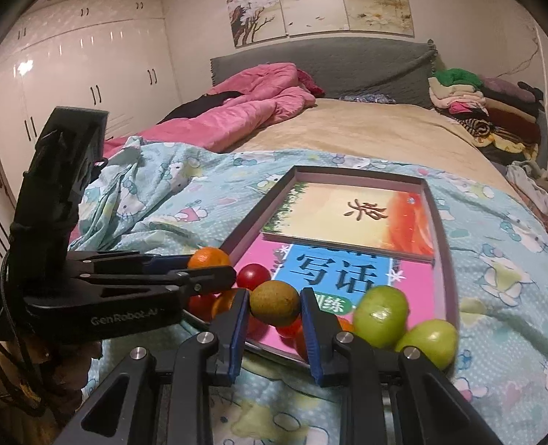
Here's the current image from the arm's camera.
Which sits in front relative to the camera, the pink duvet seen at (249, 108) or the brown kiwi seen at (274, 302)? brown kiwi
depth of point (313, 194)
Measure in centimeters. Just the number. 33.1
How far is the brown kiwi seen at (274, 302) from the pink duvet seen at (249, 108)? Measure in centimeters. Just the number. 82.8
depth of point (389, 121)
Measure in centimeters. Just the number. 77.5
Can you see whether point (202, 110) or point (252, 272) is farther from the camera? point (202, 110)
